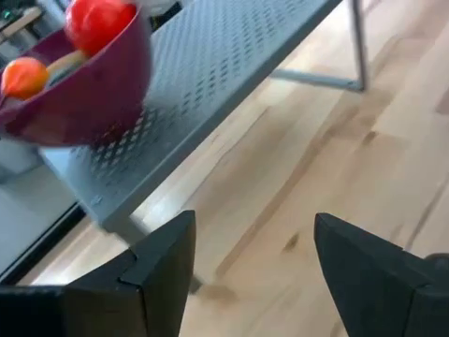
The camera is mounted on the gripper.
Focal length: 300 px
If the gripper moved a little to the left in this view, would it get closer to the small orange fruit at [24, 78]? Yes
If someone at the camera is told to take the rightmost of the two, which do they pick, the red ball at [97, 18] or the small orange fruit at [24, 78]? The red ball
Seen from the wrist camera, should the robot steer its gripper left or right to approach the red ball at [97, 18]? Left
